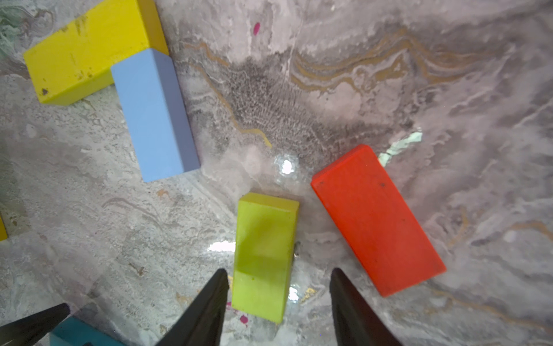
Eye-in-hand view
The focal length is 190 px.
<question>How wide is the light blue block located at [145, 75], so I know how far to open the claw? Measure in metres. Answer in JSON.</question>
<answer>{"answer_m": 0.031}</answer>
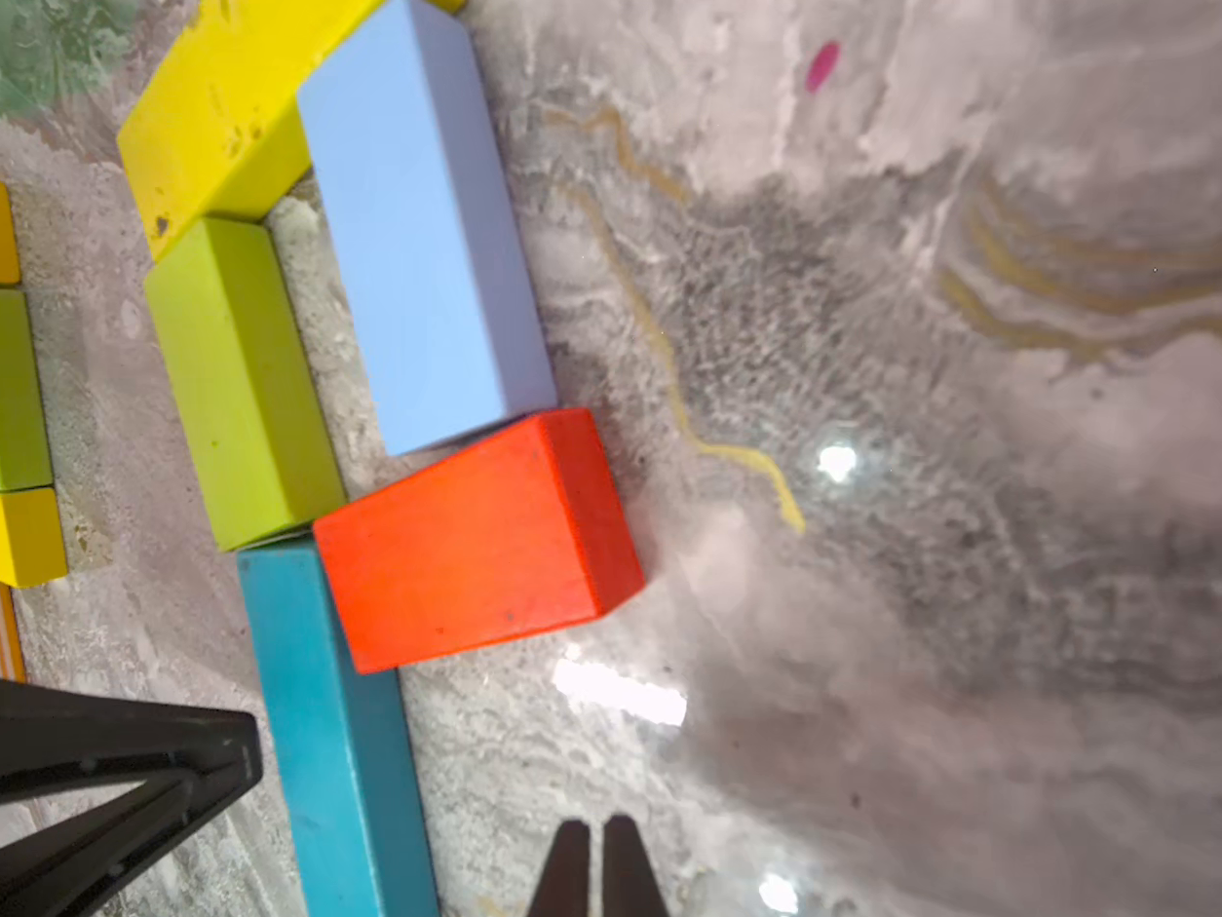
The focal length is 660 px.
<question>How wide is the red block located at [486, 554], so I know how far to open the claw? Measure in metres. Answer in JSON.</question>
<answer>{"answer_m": 0.028}</answer>
